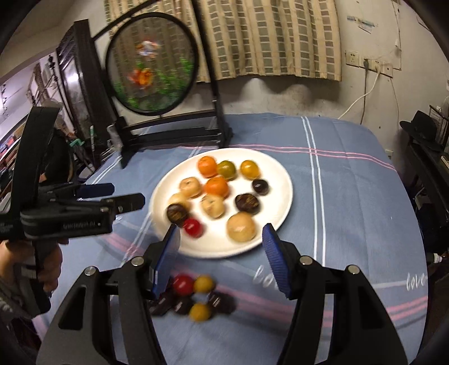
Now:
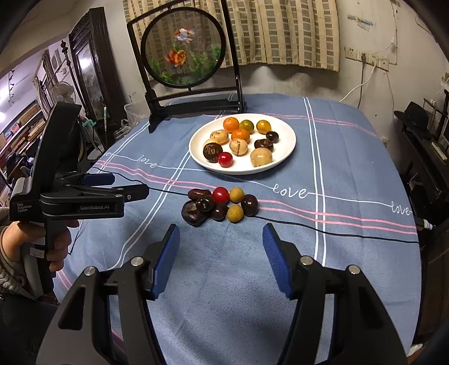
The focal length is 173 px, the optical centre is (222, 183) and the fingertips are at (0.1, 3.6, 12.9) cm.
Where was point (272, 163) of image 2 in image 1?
[254, 240]
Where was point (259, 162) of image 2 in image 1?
[238, 238]
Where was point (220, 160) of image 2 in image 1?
[186, 229]
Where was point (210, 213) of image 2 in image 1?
[172, 304]
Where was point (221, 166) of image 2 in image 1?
[188, 236]
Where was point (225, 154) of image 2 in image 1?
[192, 222]
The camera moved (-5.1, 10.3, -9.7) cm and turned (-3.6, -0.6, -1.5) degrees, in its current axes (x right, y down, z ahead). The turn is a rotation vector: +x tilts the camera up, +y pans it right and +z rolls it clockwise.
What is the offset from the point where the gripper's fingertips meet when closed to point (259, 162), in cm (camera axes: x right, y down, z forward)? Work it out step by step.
In image 1: (238, 238)
Lens distortion: small
Corrected for the turn = (238, 238) rotated by (3.6, 0.6, 1.5) degrees = (238, 227)
Parallax in y = 227 - 162 = 65 px
Pixels from centre = 227 - 183 = 44 px
Depth = (focal length * move down - pixels from centre * move ahead) / parallax = (173 * 10.3 - 44 * (-9.7)) / 65 = (1781.9 - (-426.8)) / 65 = 2208.7 / 65 = 34.0 cm
Right of the camera: about 7.5 cm
Down from the camera: about -4.1 cm
Offset = (right, down, depth) - fingertips = (7.5, -4.1, 34.0) - (0.1, 3.6, 12.9) = (7.4, -7.7, 21.1) cm
Would the fingertips close on that exact spot? no
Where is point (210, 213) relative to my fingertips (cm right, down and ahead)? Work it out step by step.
In image 1: (172, 304)
Lens distortion: too large to triangulate
Depth by eye: about 28.4 cm
Right of the camera = (x - centre x) * depth / focal length = (210 - 222) * 28.4 / 173 = -2.0 cm
Down from the camera = (y - centre y) * depth / focal length = (213 - 183) * 28.4 / 173 = 4.9 cm
Offset = (right, down, depth) - fingertips = (-2.0, 4.9, 28.4) - (0.1, 3.6, 12.9) = (-2.1, 1.3, 15.5) cm
Would the fingertips close on that exact spot? no
